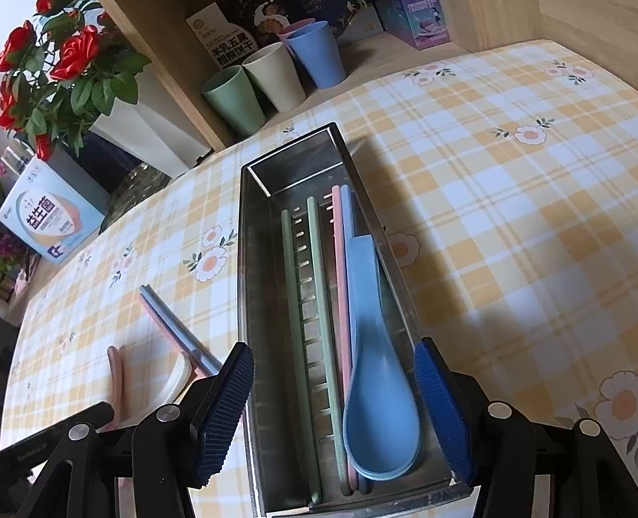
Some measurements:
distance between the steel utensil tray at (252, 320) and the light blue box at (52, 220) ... 70.6 cm
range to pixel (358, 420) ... 14.2 cm
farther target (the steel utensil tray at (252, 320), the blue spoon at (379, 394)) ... the steel utensil tray
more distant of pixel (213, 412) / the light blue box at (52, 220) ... the light blue box at (52, 220)
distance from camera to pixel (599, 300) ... 13.7 cm
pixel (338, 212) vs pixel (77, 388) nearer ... pixel (338, 212)
